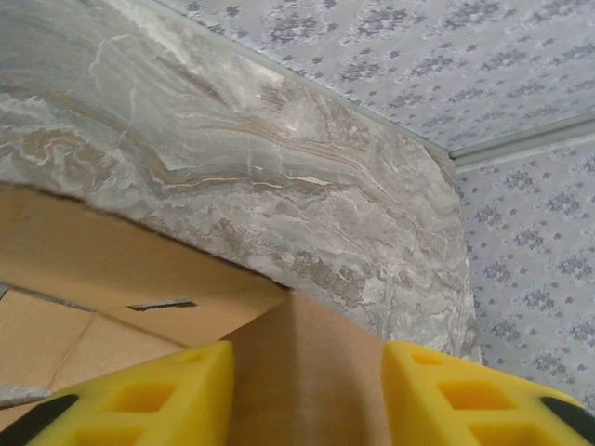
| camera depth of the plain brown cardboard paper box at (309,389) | 7.9 centimetres |
